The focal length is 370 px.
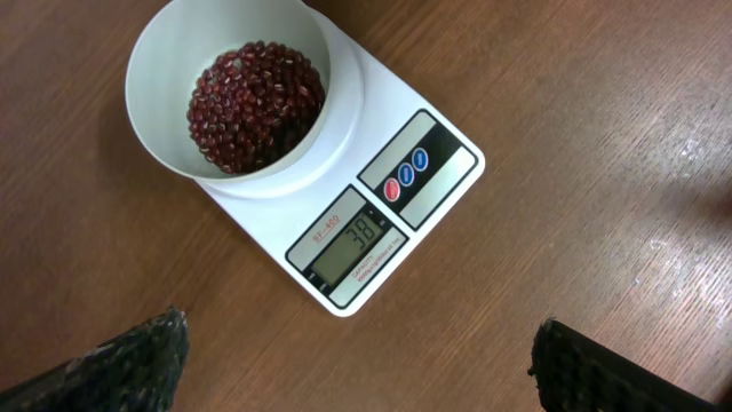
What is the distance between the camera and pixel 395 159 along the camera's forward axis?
25.8 centimetres

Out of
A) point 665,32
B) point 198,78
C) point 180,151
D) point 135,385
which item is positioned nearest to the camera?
point 135,385

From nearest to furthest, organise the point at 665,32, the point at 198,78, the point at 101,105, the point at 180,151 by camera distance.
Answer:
the point at 180,151
the point at 198,78
the point at 665,32
the point at 101,105

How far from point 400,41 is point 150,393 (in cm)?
28.2

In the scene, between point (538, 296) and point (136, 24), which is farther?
point (136, 24)

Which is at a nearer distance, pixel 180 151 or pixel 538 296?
pixel 180 151

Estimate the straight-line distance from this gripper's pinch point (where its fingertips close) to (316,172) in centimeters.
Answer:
16.4

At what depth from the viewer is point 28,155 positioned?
0.30 m

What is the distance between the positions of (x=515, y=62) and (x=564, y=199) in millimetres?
111

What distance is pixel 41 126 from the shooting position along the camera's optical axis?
0.31 metres

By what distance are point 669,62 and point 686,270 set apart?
0.503 ft

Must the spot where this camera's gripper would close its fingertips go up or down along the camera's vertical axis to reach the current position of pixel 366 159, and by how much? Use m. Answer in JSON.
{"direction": "up", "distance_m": 0.066}

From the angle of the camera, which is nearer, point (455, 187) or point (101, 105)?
point (455, 187)

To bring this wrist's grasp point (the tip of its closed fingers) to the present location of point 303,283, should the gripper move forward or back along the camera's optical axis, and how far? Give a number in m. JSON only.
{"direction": "forward", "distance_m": 0.156}

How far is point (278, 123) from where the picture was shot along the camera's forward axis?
23.6 centimetres

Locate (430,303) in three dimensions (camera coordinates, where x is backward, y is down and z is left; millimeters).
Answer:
(-262, 68, -45)

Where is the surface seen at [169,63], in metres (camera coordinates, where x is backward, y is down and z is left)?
(-0.231, -0.090, 0.124)

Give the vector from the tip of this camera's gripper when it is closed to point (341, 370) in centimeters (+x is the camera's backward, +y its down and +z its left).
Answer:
(-16.5, 8.1, 1.7)

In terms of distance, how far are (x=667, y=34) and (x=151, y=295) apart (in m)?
0.44

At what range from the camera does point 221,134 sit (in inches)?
9.48

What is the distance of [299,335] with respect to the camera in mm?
266

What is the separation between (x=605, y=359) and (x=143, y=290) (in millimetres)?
302

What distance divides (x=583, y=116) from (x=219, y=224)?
286 millimetres

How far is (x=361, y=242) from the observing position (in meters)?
0.25

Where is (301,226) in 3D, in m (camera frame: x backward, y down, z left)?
(-0.254, 0.013, 0.045)

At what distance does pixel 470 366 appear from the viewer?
254 mm

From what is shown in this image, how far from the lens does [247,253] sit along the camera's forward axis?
27.8 centimetres
